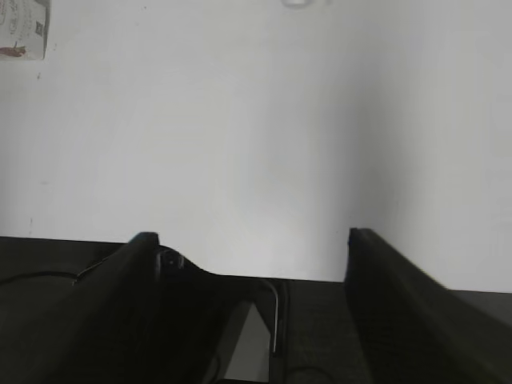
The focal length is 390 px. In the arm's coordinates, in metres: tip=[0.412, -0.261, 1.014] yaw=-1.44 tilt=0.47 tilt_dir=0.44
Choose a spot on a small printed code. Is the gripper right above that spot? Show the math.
Small printed code: at (40, 28)
Going straight down, the gripper lands at: (289, 209)
Error right in the picture ≈ -0.232 m
Error up in the picture ≈ 0.171 m
Picture right, in the arm's axes = (cos(yaw), sin(yaw)) = (cos(-1.44), sin(-1.44)) = (0.130, -0.991)
Picture up, in the arm's axes = (-sin(yaw), cos(yaw)) = (0.991, 0.130)
Move = error right * picture right + error up * picture up = -0.232 * (0.130, -0.991) + 0.171 * (0.991, 0.130) = (0.139, 0.252) m
New position = tip + move = (0.412, -0.261) + (0.139, 0.252) = (0.551, -0.009) m
Length of the move = sqrt(0.139^2 + 0.252^2) = 0.288 m
Lined up (within 0.02 m)? 0.288 >= 0.02, so no
